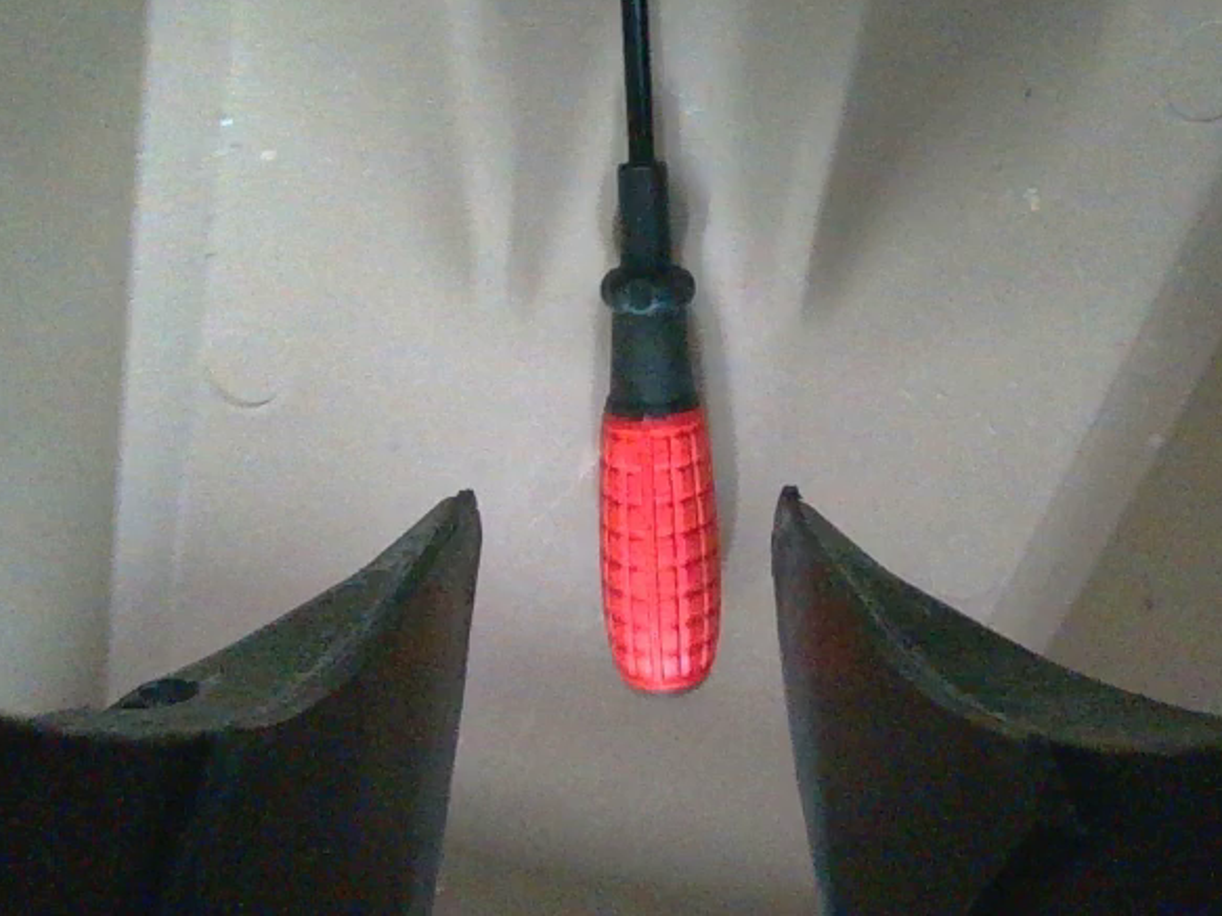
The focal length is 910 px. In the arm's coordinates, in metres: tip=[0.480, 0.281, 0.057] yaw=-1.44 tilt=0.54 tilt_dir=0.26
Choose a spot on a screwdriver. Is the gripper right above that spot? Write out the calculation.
Screwdriver: pixel (657, 474)
Where the gripper would land: (632, 483)
Offset right in the picture ≈ 0.004 m
Offset up in the picture ≈ 0.001 m
Picture right, in the arm's axes = (cos(yaw), sin(yaw)) = (cos(-1.44), sin(-1.44)) = (0.130, -0.991)
Picture up, in the arm's axes = (-sin(yaw), cos(yaw)) = (0.991, 0.130)
Move = offset right × picture right + offset up × picture up = 0.004 × (0.130, -0.991) + 0.001 × (0.991, 0.130) = (0.002, -0.004) m
New position = tip + move = (0.480, 0.281) + (0.002, -0.004) = (0.482, 0.277) m
Distance to move = √(0.002² + (-0.004)²) = 0.004 m
Lined up (within 0.02 m)? 0.004 < 0.02, so yes
